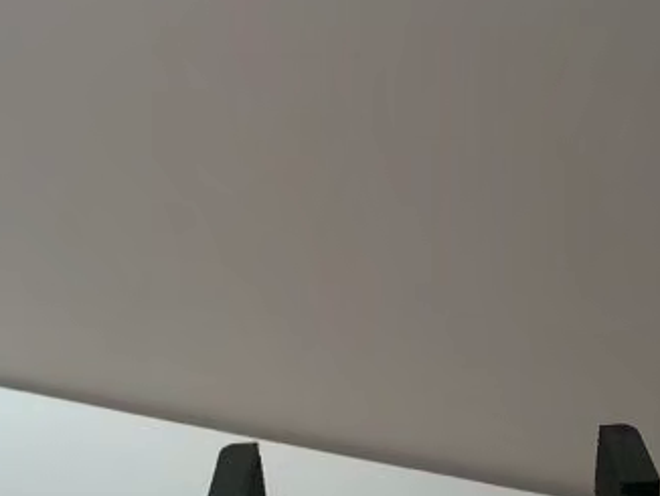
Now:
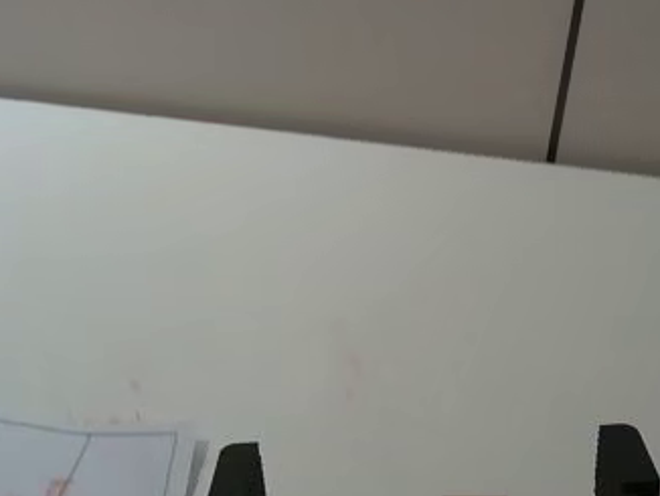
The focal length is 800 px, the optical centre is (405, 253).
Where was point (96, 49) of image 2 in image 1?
[297, 398]
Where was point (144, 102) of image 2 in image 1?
[328, 440]
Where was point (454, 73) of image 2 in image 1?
[592, 439]
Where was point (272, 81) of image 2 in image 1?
[438, 434]
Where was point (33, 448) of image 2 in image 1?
out of view
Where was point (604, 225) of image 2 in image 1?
out of view
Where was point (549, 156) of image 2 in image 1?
out of view
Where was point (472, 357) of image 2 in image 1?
out of view
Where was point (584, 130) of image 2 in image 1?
out of view
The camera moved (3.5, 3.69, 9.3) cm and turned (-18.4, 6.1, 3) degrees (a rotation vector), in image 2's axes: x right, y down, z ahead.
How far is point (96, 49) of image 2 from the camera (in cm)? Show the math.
Same point in image 1: (297, 398)
Lens distortion: small
With the camera's turn undone = (297, 398) rotated by (18.4, -6.1, -3) degrees = (210, 147)
Parallax in x = 210 − 96 = 114 px
Pixels from centre = 210 − 405 = -195 px
Depth = (focal length × move right − pixels from centre × move ahead) / parallax = (800 × 3.5 − (-195) × 9.3) / 114 = (2800 − (-1813.5)) / 114 = 4613.5 / 114 = 40.5 cm
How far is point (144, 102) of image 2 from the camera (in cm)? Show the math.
Same point in image 1: (328, 440)
Lens distortion: small
With the camera's turn undone = (328, 440) rotated by (18.4, -6.1, -3) degrees = (246, 186)
Parallax in x = 246 − 144 = 102 px
Pixels from centre = 246 − 405 = -159 px
Depth = (focal length × move right − pixels from centre × move ahead) / parallax = (800 × 3.5 − (-159) × 9.3) / 102 = (2800 − (-1478.7)) / 102 = 4278.7 / 102 = 41.9 cm
